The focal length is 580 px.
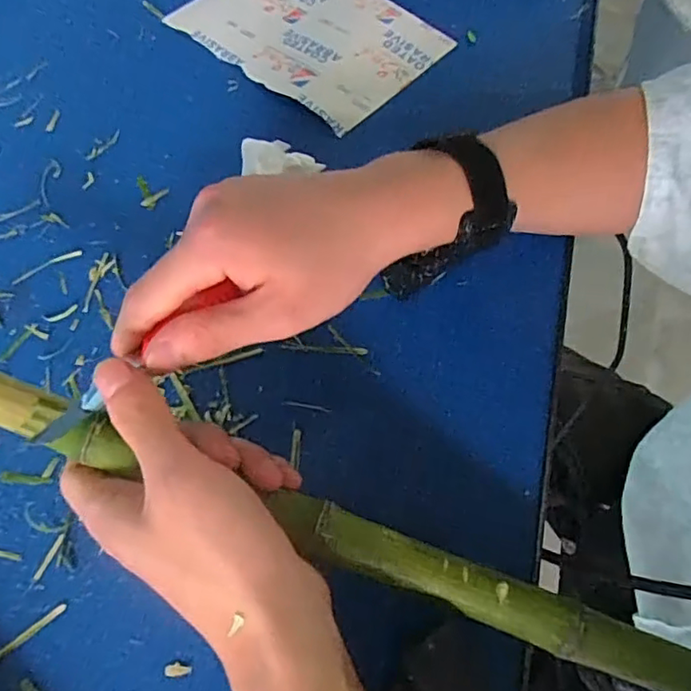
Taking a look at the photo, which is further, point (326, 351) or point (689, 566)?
point (689, 566)

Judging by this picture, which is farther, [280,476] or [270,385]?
[270,385]

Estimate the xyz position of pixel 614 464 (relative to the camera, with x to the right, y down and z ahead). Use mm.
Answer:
(256, 109, 557)

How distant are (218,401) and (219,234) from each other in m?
0.126

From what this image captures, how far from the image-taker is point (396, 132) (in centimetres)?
43.7

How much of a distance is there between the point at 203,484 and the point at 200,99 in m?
0.355

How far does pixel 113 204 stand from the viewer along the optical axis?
16.59 inches

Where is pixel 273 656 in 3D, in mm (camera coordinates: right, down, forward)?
(-26, 110, 218)

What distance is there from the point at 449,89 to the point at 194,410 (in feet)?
1.073

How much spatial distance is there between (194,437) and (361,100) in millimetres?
305

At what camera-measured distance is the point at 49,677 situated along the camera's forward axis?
295 mm

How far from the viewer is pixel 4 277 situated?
0.401m

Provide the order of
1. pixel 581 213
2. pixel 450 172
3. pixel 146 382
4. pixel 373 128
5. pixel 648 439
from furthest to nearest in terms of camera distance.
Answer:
pixel 648 439, pixel 373 128, pixel 581 213, pixel 450 172, pixel 146 382

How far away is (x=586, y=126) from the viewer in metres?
0.329

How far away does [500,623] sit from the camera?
0.879ft

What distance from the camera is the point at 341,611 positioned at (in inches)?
10.21

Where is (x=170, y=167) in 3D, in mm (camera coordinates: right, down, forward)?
(-135, -141, 436)

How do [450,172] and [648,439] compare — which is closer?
[450,172]

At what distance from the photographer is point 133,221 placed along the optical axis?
412 millimetres

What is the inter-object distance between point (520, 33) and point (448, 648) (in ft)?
1.514

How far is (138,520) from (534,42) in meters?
0.472

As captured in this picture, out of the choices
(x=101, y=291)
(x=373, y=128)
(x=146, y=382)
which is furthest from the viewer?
(x=373, y=128)

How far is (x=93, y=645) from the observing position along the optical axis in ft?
0.984
